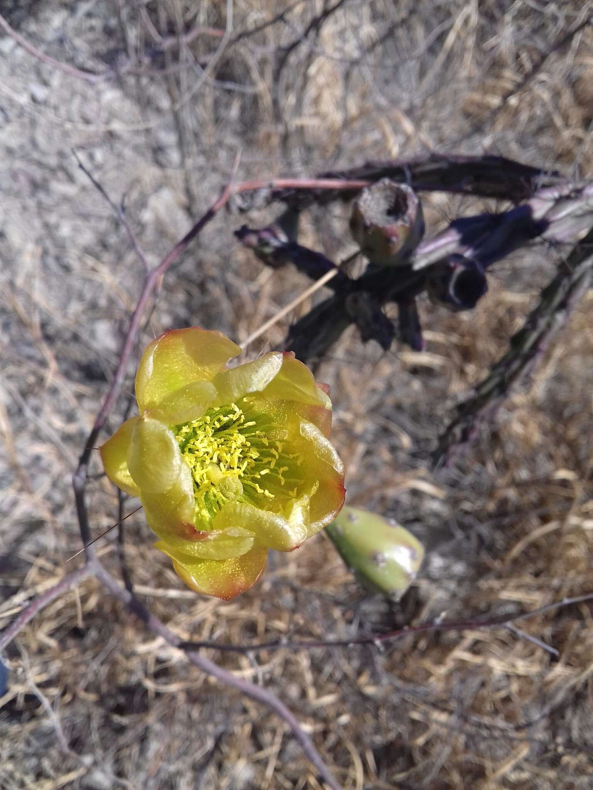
If you measured the thin dry stick at (x=118, y=213) with a tape, what would you get along its longest side in m? close to 0.032 metres
What's the minimum gripper opening that fits around the dried cactus branch at (x=436, y=179) in m? roughly 0.008 metres
How much distance separates the camera from the dried cactus branch at (x=436, y=179) in m? The dried cactus branch at (x=436, y=179) sits about 0.197 metres away.
Camera distance of the thin dry stick at (x=118, y=213) in m? The thin dry stick at (x=118, y=213) sits about 0.187 metres away.
From the camera, how far is the petal with red edge at (x=180, y=363) in m? It's 0.151 metres away.
